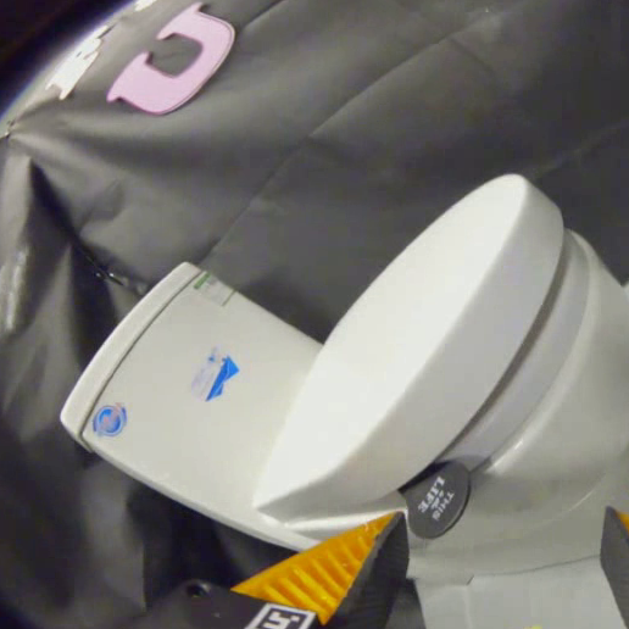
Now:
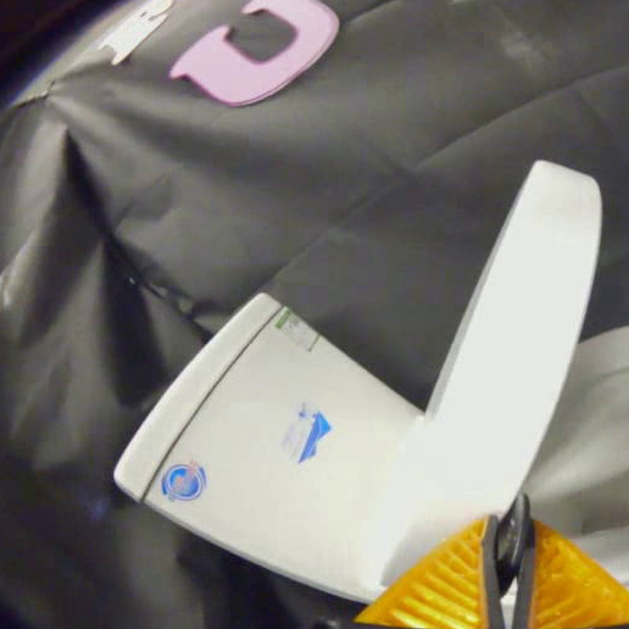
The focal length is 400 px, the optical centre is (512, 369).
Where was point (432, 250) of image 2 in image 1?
[340, 205]
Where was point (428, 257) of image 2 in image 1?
[338, 212]
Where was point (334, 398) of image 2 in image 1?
[244, 343]
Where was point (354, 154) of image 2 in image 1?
[261, 133]
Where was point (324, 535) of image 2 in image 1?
[225, 465]
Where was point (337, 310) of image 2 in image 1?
[266, 271]
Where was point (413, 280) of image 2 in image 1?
[329, 236]
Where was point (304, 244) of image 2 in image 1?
[231, 218]
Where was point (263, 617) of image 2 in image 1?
[208, 562]
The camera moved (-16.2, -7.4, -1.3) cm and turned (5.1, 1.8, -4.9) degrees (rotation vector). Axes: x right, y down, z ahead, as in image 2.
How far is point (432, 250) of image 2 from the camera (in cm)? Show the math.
Same point in image 1: (340, 205)
Lens distortion: too large to triangulate
Depth by eye ≈ 64.4 cm
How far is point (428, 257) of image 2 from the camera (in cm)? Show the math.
Same point in image 1: (338, 212)
Lens distortion: too large to triangulate
Depth by eye ≈ 65.1 cm
